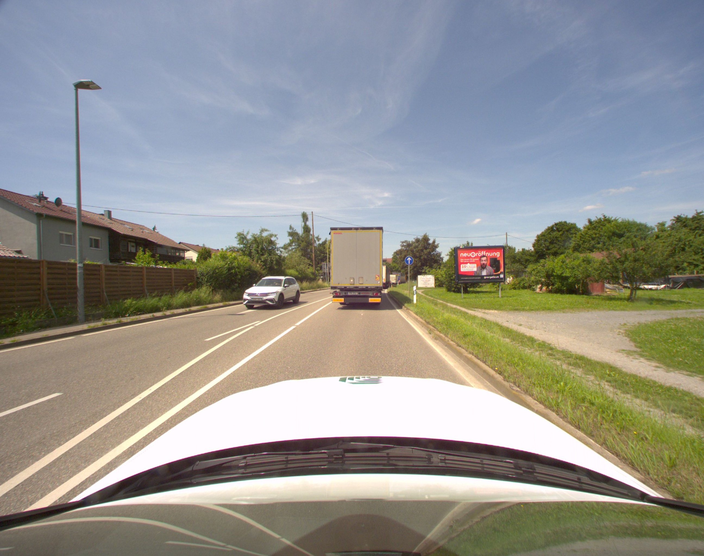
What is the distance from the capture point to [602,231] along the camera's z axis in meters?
44.6

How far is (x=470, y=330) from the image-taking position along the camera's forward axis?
6598mm

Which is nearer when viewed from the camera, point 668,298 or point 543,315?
point 543,315

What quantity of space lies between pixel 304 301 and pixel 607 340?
1463cm

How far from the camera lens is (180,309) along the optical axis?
12.5 metres

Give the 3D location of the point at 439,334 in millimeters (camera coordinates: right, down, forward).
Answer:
(2002, 1395, 6363)

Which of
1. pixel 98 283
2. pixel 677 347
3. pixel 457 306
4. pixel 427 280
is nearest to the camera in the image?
pixel 677 347

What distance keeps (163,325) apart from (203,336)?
120 inches

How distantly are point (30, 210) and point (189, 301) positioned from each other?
22.6 m

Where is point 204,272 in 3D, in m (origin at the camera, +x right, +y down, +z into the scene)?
(-9.18, -0.23, 15.91)

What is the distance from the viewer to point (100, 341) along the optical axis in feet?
21.7

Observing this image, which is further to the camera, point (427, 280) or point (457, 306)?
point (427, 280)

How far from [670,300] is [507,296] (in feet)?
30.5

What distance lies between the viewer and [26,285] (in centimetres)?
784

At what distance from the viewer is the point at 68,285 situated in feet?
29.2

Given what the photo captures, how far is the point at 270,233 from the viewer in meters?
25.6

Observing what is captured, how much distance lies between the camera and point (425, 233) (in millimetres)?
45487

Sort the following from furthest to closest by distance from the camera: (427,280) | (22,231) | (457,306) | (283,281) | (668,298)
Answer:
1. (427,280)
2. (22,231)
3. (668,298)
4. (457,306)
5. (283,281)

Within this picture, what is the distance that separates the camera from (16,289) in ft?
24.9

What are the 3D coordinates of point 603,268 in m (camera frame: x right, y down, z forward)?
(15.59, -0.49, 16.66)

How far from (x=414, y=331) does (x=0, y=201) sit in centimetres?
3716

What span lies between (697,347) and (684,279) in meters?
33.9
